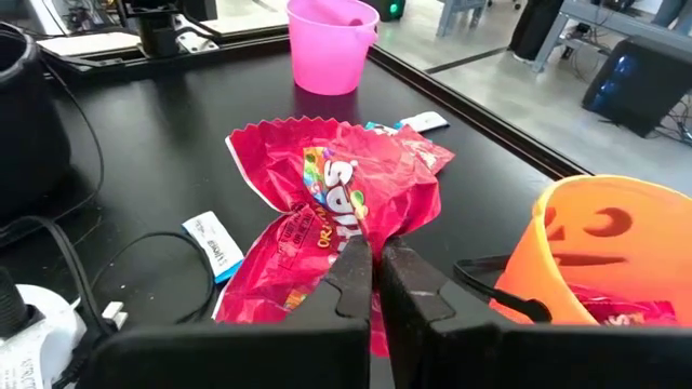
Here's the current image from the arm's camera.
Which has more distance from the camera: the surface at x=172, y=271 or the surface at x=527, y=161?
surface at x=527, y=161
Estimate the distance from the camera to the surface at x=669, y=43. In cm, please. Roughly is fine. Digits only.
231
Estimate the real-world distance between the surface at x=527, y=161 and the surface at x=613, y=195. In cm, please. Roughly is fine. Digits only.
24
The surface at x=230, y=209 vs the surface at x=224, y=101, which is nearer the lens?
surface at x=230, y=209
